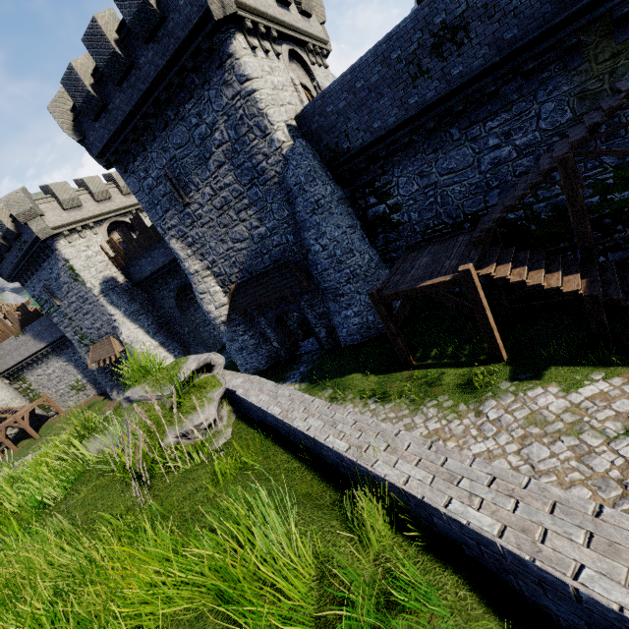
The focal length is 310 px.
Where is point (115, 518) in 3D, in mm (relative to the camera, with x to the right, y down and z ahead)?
(-2453, 2514, 3877)

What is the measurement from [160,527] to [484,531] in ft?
10.7

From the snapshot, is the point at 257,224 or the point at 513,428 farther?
the point at 257,224

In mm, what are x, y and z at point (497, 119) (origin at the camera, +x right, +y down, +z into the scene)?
(6129, -6523, 10516)

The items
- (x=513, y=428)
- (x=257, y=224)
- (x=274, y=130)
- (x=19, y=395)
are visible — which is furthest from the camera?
(x=19, y=395)

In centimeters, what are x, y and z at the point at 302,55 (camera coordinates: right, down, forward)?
(-62, -1312, 1593)

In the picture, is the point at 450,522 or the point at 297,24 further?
the point at 297,24

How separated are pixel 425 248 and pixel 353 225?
3.39 metres

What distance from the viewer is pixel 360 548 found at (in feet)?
7.84

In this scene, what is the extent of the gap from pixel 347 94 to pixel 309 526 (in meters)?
13.9

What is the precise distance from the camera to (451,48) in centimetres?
977

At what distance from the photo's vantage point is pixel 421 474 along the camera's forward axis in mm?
2572

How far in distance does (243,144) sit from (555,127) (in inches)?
445

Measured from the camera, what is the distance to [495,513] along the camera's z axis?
2.07m

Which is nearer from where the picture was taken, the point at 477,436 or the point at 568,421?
the point at 568,421

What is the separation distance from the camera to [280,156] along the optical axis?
13.1 m

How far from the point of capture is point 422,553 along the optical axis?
2477 mm

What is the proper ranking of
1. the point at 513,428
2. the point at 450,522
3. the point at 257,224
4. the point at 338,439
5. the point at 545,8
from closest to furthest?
the point at 450,522 → the point at 338,439 → the point at 513,428 → the point at 545,8 → the point at 257,224

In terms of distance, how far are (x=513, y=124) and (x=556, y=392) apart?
341 inches

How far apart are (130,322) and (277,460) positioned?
2523 cm

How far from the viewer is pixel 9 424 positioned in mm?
32000

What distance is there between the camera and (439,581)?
7.39ft

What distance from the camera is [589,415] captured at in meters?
6.74
